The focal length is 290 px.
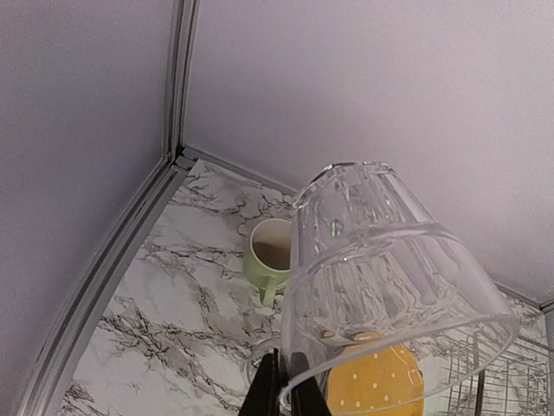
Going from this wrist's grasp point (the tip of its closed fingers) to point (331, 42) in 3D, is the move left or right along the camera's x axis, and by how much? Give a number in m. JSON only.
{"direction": "right", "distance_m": 0.069}

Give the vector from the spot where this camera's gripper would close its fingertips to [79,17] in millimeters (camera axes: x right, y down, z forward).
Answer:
(-201, -246, 101)

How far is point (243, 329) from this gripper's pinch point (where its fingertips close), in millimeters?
344

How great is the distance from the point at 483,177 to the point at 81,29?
0.631 meters

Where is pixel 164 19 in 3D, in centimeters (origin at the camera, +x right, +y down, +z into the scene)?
(-17.3, -28.7, 34.2)

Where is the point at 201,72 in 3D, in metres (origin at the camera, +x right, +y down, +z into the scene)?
(-0.140, -0.244, 0.452)

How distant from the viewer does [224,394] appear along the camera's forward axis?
0.348m

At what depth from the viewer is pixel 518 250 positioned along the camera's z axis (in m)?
0.542

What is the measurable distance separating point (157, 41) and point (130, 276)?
358mm

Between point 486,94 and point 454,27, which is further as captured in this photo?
point 486,94

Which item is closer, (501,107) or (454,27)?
(454,27)

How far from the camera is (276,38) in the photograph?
38.0 cm

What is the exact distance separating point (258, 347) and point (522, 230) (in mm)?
600

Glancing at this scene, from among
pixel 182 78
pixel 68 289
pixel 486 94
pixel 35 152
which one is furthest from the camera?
pixel 182 78

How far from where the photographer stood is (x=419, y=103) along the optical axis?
394mm

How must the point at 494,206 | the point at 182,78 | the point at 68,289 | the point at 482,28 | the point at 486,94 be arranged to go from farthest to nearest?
the point at 494,206, the point at 182,78, the point at 68,289, the point at 486,94, the point at 482,28

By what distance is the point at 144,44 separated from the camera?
33.1 cm

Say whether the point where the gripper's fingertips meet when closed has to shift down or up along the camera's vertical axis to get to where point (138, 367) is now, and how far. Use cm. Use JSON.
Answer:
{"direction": "down", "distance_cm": 15.8}

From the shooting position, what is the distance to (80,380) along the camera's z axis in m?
0.291

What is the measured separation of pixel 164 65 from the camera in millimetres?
417

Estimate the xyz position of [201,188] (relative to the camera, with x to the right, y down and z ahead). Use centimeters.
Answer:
(-15.1, -4.8, 52.8)

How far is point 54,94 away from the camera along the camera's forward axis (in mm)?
217

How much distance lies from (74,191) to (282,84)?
13.68 inches

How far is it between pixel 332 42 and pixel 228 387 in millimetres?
509

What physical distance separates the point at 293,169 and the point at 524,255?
0.607m

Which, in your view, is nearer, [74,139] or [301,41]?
[74,139]

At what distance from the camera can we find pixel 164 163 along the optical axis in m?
0.566
